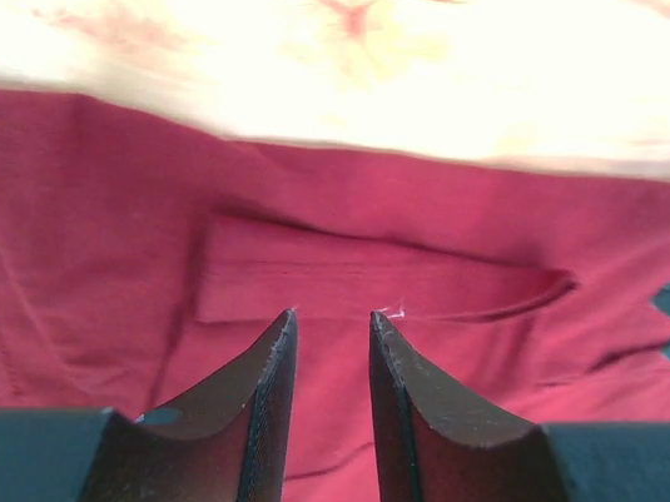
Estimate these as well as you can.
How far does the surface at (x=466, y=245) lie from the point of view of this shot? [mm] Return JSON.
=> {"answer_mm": 241}
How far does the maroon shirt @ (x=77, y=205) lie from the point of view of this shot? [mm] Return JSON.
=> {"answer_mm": 156}
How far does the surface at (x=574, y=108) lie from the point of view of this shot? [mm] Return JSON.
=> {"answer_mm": 249}
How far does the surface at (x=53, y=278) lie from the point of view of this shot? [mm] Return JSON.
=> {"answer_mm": 161}
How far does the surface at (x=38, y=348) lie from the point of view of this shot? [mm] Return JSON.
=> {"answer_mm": 175}
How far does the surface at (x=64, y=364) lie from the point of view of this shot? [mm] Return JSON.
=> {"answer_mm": 180}
